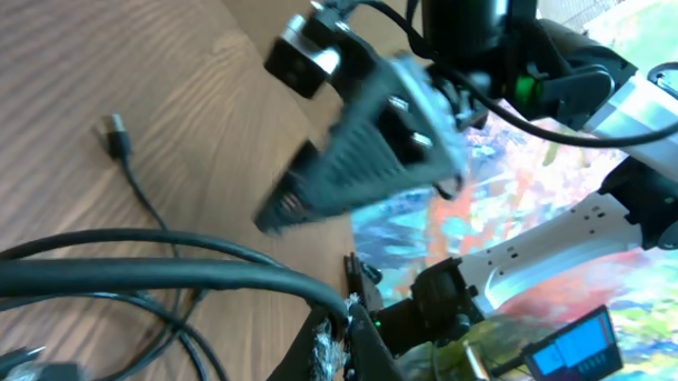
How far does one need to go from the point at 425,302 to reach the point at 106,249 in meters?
0.354

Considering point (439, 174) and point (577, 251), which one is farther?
point (577, 251)

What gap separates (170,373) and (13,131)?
6.79 inches

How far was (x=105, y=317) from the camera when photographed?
0.206 m

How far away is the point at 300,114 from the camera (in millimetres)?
843

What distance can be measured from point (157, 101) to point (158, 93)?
12 mm

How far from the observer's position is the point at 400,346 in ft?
1.509

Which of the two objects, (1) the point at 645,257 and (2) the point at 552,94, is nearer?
(2) the point at 552,94

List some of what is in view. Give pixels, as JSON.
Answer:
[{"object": "cable", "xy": [199, 273]}]

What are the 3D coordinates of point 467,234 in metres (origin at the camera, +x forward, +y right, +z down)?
(1.096, 0.392, 0.136)

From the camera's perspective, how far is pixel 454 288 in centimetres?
44.2

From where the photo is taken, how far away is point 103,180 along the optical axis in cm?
25.2

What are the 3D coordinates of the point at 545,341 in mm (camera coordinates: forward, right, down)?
(1476, 859, 630)

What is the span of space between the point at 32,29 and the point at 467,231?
105.8 cm

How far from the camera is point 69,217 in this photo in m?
0.217

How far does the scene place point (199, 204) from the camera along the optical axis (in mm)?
336

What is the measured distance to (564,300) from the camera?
5.227 ft
